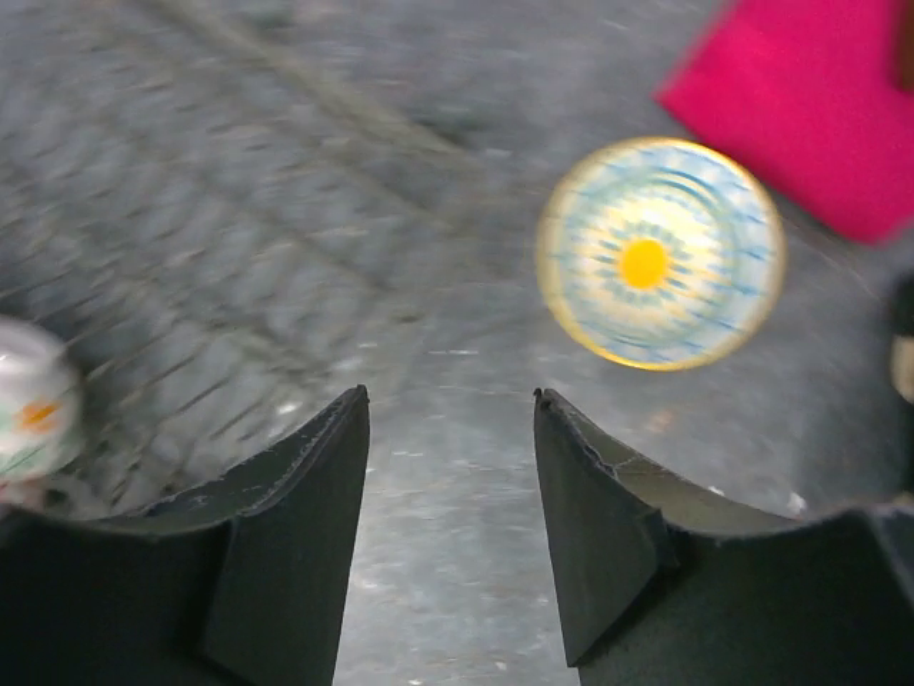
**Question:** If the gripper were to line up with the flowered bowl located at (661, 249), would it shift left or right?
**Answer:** right

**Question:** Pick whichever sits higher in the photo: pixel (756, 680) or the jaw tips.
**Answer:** the jaw tips

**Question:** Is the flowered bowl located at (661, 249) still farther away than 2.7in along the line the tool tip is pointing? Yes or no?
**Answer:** yes

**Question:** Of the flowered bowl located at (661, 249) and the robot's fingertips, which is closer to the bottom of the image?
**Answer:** the robot's fingertips

